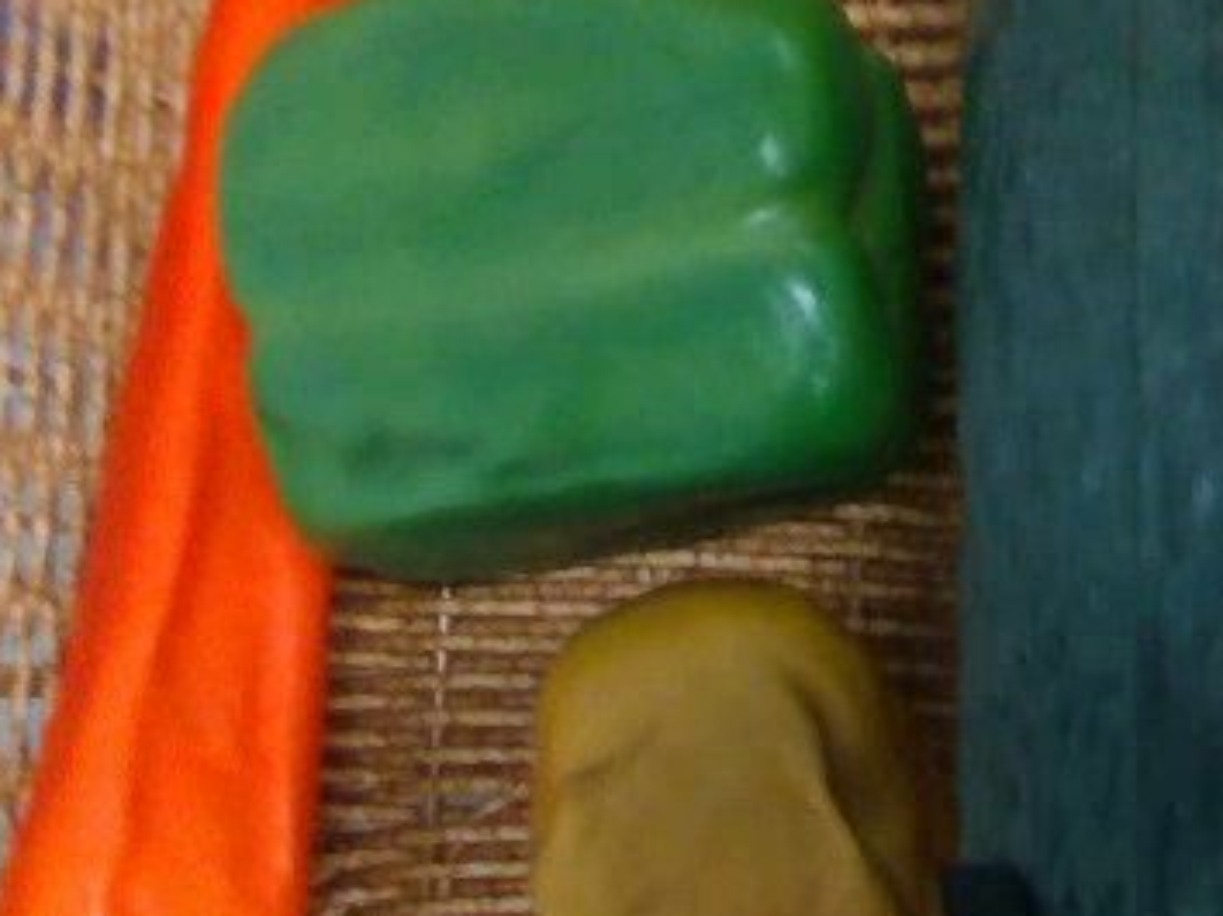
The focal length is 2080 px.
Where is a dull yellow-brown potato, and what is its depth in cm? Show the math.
Position in the image: (720, 831)
Edge pixels: (533, 871), (918, 805)
Size in the image = √((918 - 533)² + (871 - 805)²) = 391 px
Actual size ≈ 4.5 cm
Distance from the camera = focal length · actual size / size in the image = 2080 · 4.5 / 391 = 23.9 cm
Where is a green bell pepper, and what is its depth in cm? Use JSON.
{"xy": [568, 247], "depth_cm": 23.5}
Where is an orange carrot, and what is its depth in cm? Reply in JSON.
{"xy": [188, 644], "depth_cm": 26.4}
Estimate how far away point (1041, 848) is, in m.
0.186
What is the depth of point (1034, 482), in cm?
18.6
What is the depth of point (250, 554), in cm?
26.6
